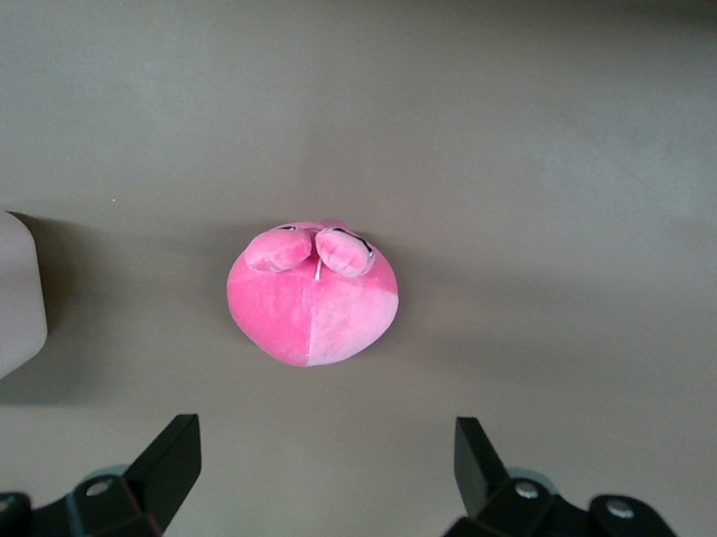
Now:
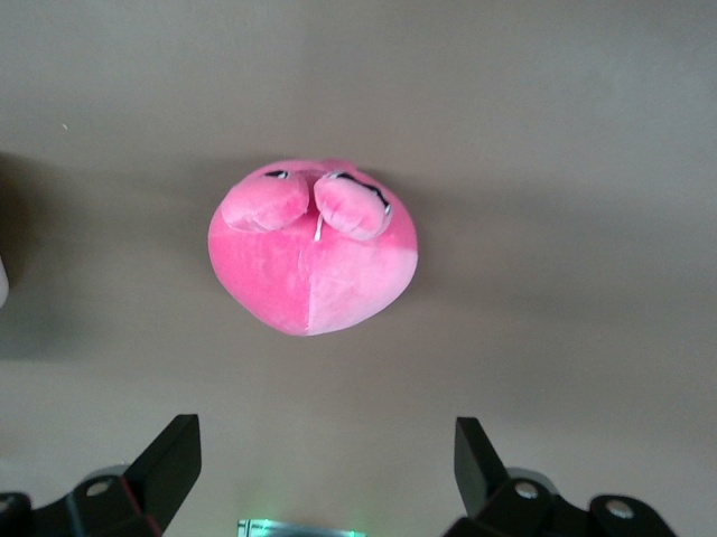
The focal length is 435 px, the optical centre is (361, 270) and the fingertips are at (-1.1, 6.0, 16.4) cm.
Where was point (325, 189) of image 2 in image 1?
[324, 238]
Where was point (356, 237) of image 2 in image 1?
[347, 275]
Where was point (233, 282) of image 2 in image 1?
[247, 318]
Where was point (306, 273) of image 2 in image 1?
[308, 305]
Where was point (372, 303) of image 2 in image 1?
[361, 336]
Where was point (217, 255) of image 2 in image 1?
[235, 297]
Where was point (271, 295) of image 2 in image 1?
[279, 327]
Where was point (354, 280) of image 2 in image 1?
[346, 313]
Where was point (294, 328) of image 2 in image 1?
[296, 355]
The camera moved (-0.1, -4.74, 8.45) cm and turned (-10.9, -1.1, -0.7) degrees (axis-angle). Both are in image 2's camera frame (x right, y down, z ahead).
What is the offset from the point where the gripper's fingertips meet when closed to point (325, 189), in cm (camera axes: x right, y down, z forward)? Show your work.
In image 1: (324, 238)
Lens distortion: small
Corrected for the turn = (324, 238) rotated by (10.9, 1.1, 0.7) degrees = (332, 152)
Parallax in y = 152 − 189 = -37 px
Pixels from centre = 152 − 270 = -118 px
Depth = (focal length × move down − pixels from centre × move ahead) / parallax = (435 × (-4.74) − (-118) × 8.45) / (-37) = (-2061.9 − (-997.1)) / (-37) = -1064.8 / (-37) = 28.8 cm
Right of the camera = (x − centre x) × depth / focal length = (325 − 361) × 28.8 / 435 = -2.4 cm
Down from the camera = (y − centre y) × depth / focal length = (189 − 270) × 28.8 / 435 = -5.4 cm
Offset = (right, down, depth) − fingertips = (-2.4, -5.4, 28.8) − (-1.1, 6.0, 16.4) = (-1.3, -11.4, 12.4) cm
Would closing now pinch that exact spot? no
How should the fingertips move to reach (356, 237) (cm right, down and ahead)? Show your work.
In image 1: (347, 275)
Lens distortion: small
Corrected for the turn = (347, 275) rotated by (10.9, 1.1, 0.7) degrees = (356, 191)
Parallax in y = 191 − 237 = -46 px
Pixels from centre = 191 − 270 = -79 px
Depth = (focal length × move down − pixels from centre × move ahead) / parallax = (435 × (-4.74) − (-79) × 8.45) / (-46) = (-2061.9 − (-667.55)) / (-46) = -1394.35 / (-46) = 30.3 cm
Right of the camera = (x − centre x) × depth / focal length = (356 − 361) × 30.3 / 435 = -0.3 cm
Down from the camera = (y − centre y) × depth / focal length = (237 − 270) × 30.3 / 435 = -2.3 cm
Offset = (right, down, depth) − fingertips = (-0.3, -2.3, 30.3) − (-1.1, 6.0, 16.4) = (0.8, -8.3, 13.9) cm
Would closing now pinch that exact spot? no
